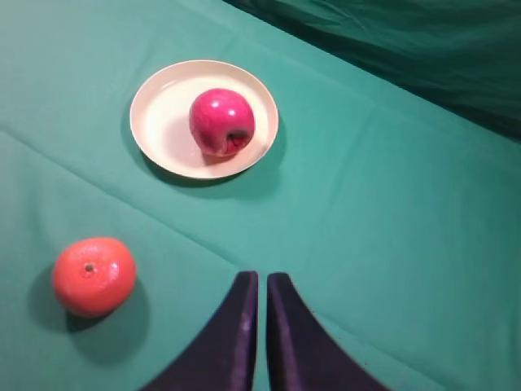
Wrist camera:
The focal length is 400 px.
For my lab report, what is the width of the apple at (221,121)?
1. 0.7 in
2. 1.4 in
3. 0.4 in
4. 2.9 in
4. 2.9 in
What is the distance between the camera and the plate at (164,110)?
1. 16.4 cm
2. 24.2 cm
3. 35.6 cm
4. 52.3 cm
4. 52.3 cm
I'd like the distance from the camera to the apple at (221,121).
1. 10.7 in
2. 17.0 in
2. 17.0 in
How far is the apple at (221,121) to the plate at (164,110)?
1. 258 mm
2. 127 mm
2. 127 mm
